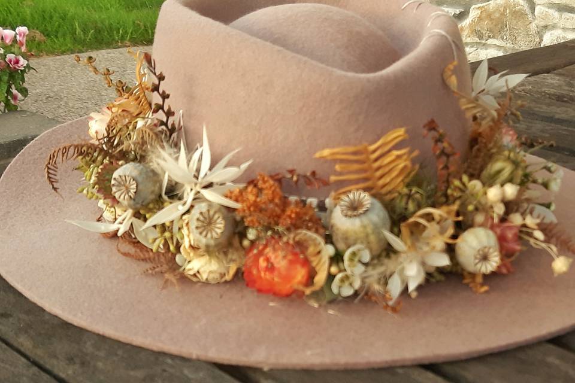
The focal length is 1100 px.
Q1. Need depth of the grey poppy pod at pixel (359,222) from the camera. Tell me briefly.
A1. The grey poppy pod at pixel (359,222) appears at a camera distance of 22.7 in.

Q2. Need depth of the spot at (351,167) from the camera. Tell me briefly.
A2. The spot at (351,167) appears at a camera distance of 23.5 in.

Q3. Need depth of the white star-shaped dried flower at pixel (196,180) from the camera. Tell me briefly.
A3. The white star-shaped dried flower at pixel (196,180) appears at a camera distance of 23.9 in.

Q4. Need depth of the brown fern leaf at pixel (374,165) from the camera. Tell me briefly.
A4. The brown fern leaf at pixel (374,165) appears at a camera distance of 23.5 in.

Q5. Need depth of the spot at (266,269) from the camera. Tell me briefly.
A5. The spot at (266,269) appears at a camera distance of 22.9 in.

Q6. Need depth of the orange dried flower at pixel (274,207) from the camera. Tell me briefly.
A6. The orange dried flower at pixel (274,207) appears at a camera distance of 23.0 in.

